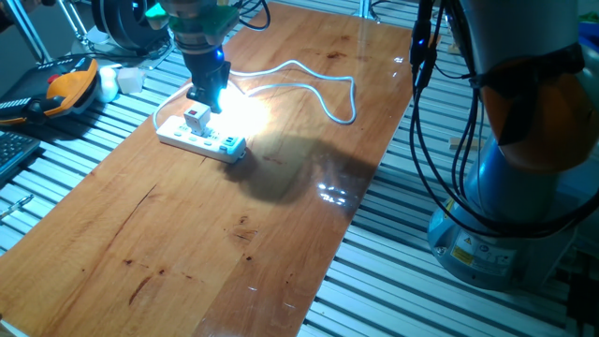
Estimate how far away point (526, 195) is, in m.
0.65
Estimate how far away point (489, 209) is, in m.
0.67
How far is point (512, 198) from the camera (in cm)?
65.2
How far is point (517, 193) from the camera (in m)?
0.65
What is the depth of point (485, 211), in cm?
67.2
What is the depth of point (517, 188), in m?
0.65
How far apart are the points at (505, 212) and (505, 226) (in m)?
0.02
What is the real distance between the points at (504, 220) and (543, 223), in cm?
5.8
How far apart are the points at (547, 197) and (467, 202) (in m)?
0.11
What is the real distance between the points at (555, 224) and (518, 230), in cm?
6.4
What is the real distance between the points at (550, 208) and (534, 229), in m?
0.04
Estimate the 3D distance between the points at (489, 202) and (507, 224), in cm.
4.1
